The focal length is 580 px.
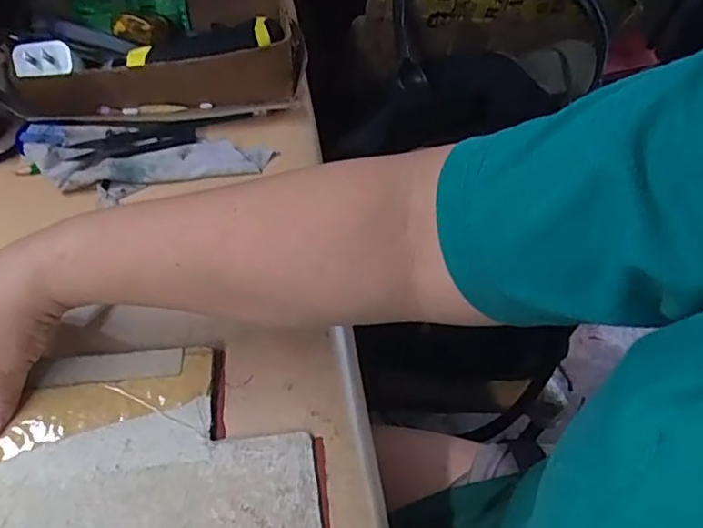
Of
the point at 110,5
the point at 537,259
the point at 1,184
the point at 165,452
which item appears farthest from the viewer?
the point at 110,5

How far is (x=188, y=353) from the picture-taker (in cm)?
35.3

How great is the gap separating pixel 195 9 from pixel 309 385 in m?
0.351

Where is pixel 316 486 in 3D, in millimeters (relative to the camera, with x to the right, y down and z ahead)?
(-19, 121, 317)

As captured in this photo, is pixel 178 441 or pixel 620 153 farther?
pixel 178 441

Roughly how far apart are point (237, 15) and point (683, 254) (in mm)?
440

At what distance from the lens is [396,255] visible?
10.69 inches

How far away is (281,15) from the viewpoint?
1.666ft

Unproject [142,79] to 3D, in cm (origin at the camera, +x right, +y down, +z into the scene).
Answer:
(-16.6, -14.6, 45.8)

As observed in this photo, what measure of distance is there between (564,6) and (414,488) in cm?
56.3

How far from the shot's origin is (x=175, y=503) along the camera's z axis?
1.004ft

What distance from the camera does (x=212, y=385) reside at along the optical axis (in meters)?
0.346

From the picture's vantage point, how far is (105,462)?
1.034 feet

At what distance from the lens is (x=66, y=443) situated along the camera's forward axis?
318mm

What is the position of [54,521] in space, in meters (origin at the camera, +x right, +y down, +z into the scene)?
(-0.154, 0.133, 0.297)

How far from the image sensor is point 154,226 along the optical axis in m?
0.285

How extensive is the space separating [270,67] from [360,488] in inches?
13.20

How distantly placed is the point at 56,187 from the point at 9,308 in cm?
17.6

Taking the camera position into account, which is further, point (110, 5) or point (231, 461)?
point (110, 5)

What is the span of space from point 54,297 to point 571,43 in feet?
2.162

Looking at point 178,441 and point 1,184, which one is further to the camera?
point 1,184

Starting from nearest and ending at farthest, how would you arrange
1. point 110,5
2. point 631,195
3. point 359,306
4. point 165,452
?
point 631,195 < point 359,306 < point 165,452 < point 110,5

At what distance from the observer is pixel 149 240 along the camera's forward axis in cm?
28.2
